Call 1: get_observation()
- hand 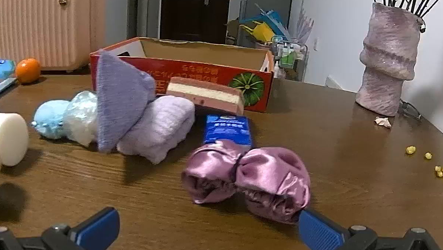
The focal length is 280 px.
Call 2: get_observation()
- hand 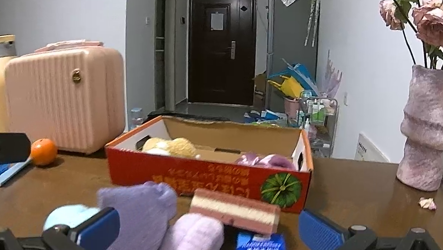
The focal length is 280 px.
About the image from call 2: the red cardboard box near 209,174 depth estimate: 0.396m
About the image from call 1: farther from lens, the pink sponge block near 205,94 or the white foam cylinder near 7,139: the pink sponge block
